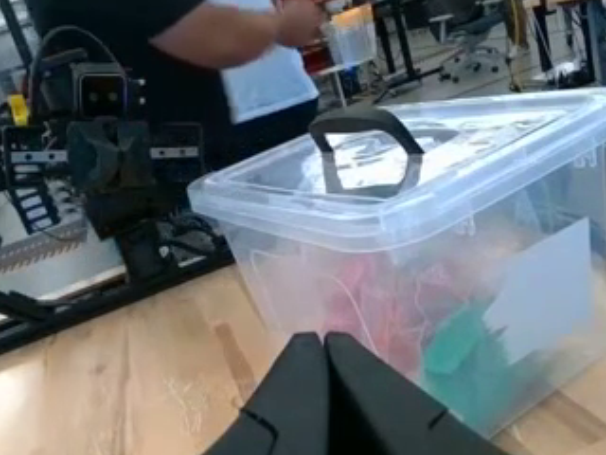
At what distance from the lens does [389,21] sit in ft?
14.037

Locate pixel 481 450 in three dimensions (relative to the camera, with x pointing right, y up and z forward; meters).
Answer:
(0.019, -0.024, 0.065)

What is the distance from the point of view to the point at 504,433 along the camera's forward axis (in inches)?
13.21

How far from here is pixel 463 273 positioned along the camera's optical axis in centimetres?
30.0

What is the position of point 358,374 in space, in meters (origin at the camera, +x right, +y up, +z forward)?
(0.008, -0.021, 0.086)

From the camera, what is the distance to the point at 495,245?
30.6 centimetres

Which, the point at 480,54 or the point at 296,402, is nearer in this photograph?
the point at 296,402

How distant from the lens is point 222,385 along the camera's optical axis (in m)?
0.445

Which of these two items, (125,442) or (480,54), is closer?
(125,442)

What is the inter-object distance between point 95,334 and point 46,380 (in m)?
0.073

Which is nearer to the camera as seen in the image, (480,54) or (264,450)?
(264,450)

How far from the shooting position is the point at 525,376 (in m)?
0.344

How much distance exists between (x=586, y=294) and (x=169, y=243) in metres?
0.506

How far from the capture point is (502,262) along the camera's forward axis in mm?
311

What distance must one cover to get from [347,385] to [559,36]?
4.163 metres

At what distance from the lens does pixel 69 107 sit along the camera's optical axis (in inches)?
22.10

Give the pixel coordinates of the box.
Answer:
[440, 249]

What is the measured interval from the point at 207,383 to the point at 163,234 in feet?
1.089
